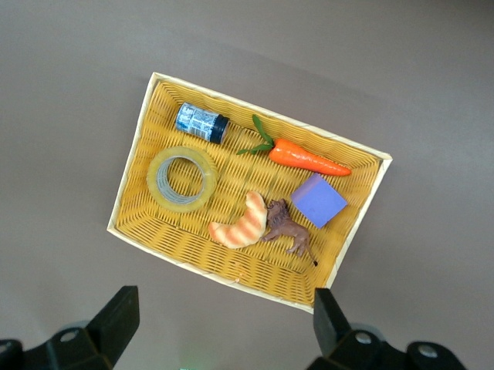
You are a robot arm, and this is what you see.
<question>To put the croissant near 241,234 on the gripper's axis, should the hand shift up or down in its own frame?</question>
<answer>down</answer>
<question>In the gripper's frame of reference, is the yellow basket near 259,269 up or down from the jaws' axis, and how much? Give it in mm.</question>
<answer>down by 133mm</answer>
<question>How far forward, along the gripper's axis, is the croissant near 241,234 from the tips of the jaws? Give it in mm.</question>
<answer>345mm</answer>
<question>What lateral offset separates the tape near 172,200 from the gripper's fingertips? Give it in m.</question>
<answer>left by 0.11m</answer>
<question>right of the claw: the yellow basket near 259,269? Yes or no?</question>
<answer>yes</answer>
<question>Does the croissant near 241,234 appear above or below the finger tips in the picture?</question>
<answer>above</answer>
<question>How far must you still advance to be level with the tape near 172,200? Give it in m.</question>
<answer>0.34m</answer>
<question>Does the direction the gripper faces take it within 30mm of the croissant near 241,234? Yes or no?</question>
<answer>no</answer>
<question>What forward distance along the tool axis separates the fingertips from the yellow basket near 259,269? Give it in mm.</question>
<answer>361mm</answer>
